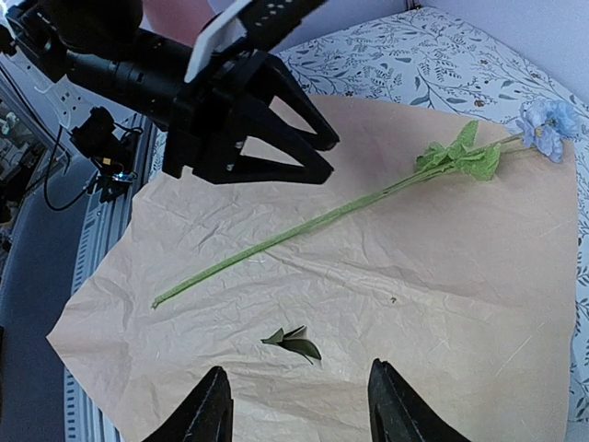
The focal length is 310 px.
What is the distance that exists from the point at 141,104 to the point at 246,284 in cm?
21.0

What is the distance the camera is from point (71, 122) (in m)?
0.42

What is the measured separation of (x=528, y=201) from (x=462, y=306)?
5.66 inches

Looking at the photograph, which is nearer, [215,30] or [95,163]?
[215,30]

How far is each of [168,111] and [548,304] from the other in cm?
34.0

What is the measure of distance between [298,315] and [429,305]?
121 millimetres

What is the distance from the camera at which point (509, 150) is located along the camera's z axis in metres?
0.31

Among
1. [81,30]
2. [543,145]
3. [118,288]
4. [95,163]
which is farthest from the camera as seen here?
[95,163]

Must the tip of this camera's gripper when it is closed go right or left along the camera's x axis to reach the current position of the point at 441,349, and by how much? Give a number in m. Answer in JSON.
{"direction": "right", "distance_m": 0.120}

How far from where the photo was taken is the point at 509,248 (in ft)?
0.84

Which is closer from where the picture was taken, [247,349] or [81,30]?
[81,30]

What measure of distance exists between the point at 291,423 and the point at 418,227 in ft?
0.71

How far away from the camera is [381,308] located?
0.875ft

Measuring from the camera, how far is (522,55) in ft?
1.33

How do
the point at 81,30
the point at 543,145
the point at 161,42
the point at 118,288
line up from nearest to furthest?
the point at 81,30, the point at 161,42, the point at 543,145, the point at 118,288

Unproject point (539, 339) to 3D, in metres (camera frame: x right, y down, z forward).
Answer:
(0.207, 0.102, 0.198)

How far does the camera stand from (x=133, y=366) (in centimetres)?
30.3

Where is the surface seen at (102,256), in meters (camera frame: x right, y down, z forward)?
(-0.311, 0.059, 0.436)

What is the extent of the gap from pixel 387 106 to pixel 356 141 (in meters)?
0.08

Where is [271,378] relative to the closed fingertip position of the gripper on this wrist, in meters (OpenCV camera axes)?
(-0.024, 0.086, 0.157)

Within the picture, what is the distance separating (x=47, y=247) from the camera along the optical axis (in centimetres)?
52.1

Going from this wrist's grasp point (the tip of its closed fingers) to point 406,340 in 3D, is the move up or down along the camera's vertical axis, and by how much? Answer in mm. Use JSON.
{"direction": "down", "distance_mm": 50}

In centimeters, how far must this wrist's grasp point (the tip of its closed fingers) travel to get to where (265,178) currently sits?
13.7

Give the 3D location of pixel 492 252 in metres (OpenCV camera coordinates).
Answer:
(0.188, 0.032, 0.260)

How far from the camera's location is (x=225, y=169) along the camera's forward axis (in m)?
0.20

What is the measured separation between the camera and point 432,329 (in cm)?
24.1

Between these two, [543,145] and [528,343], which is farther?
[543,145]
